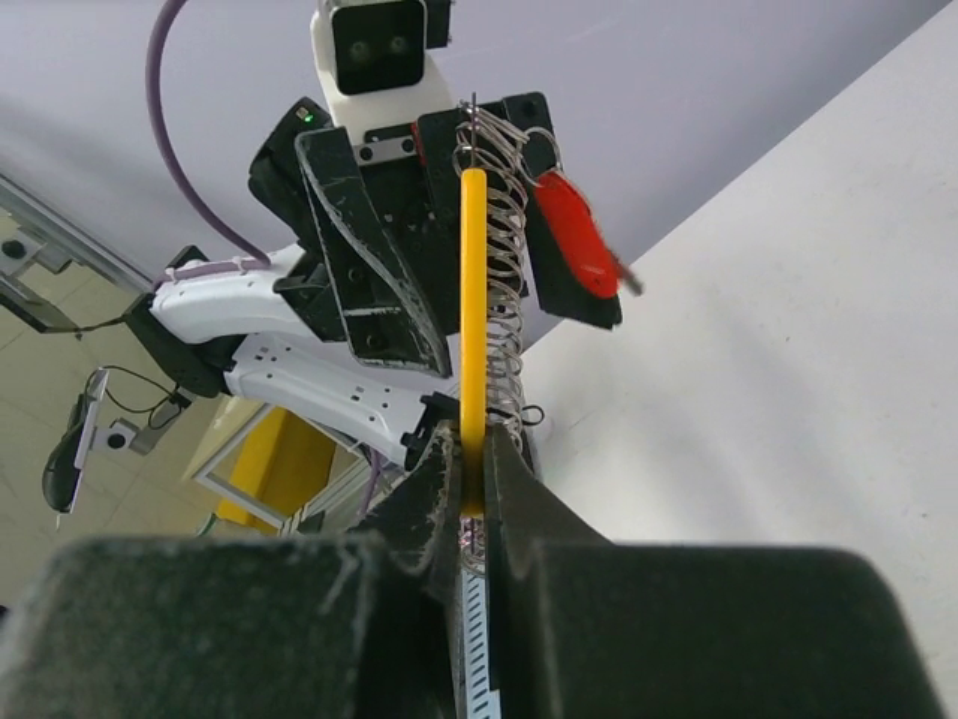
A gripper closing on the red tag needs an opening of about 1.7 cm.
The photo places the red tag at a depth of 24.3 cm.
